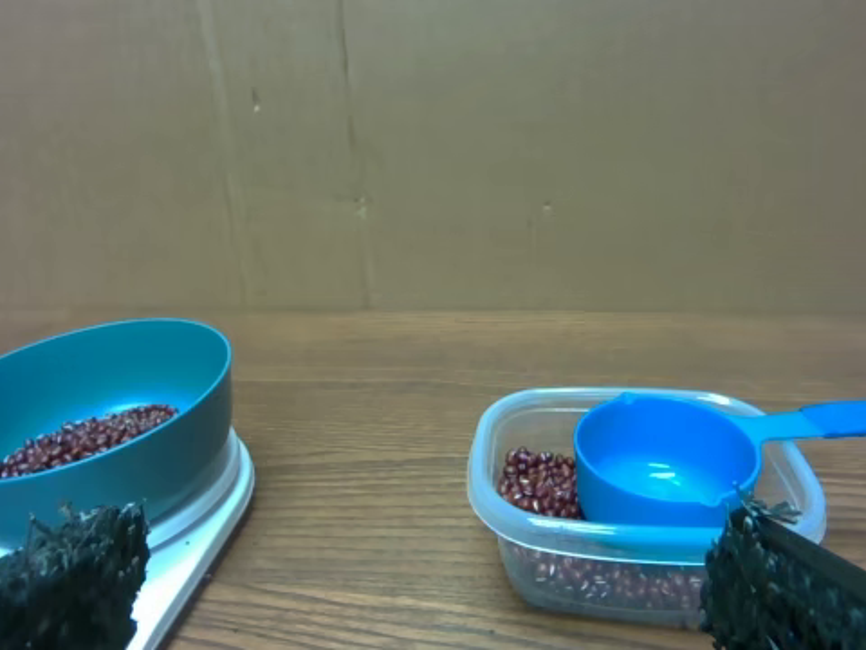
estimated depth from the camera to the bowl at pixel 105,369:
40.0 centimetres
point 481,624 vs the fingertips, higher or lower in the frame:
Lower
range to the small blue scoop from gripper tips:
27.1 centimetres
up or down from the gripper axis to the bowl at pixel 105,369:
Down
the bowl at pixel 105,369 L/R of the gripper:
Left
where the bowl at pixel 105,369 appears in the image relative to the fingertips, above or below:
Above
